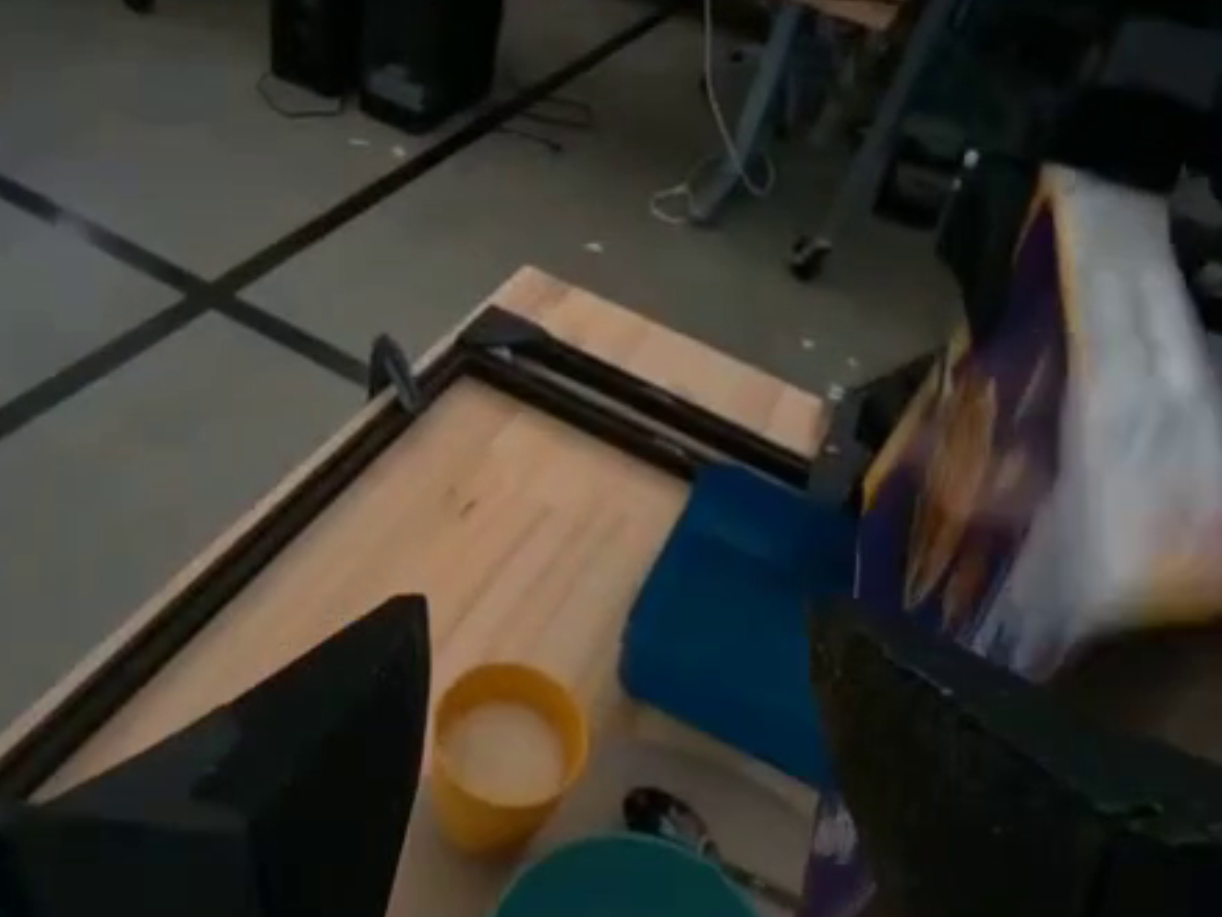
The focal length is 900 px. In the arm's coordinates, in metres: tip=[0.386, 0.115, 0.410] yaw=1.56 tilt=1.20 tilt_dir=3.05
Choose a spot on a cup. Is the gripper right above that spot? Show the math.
Cup: pixel (502, 754)
Where the gripper would land: below the picture
Offset right in the picture ≈ 0.030 m
Offset up in the picture ≈ 0.186 m
Picture right, in the arm's axes = (cos(yaw), sin(yaw)) = (cos(1.56), sin(1.56)) = (0.011, 1.000)
Picture up, in the arm's axes = (-sin(yaw), cos(yaw)) = (-1.000, 0.011)
Move = offset right × picture right + offset up × picture up = 0.030 × (0.011, 1.000) + 0.186 × (-1.000, 0.011) = (-0.186, 0.032) m
New position = tip + move = (0.386, 0.115) + (-0.186, 0.032) = (0.200, 0.147) m
Length of the move = √((-0.186)² + 0.032²) = 0.189 m
Lined up (within 0.02 m)? 0.189 ≥ 0.02, so no
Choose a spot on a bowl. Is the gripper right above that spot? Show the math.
Bowl: pixel (627, 907)
Where the gripper would land: below the picture
Offset right in the picture ≈ 0.106 m
Offset up in the picture ≈ 0.133 m
Picture right, in the arm's axes = (cos(yaw), sin(yaw)) = (cos(1.56), sin(1.56)) = (0.011, 1.000)
Picture up, in the arm's axes = (-sin(yaw), cos(yaw)) = (-1.000, 0.011)
Move = offset right × picture right + offset up × picture up = 0.106 × (0.011, 1.000) + 0.133 × (-1.000, 0.011) = (-0.132, 0.107) m
New position = tip + move = (0.386, 0.115) + (-0.132, 0.107) = (0.254, 0.222) m
Length of the move = √((-0.132)² + 0.107²) = 0.170 m
Lined up (within 0.02 m)? 0.170 ≥ 0.02, so no
